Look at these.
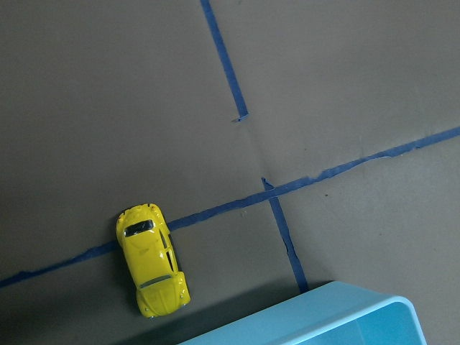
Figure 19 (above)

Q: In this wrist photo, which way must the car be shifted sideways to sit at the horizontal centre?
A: Right.
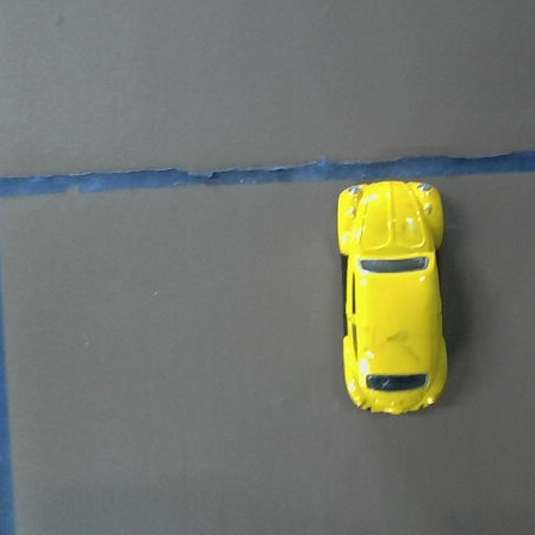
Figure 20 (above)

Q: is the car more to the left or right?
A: Right.
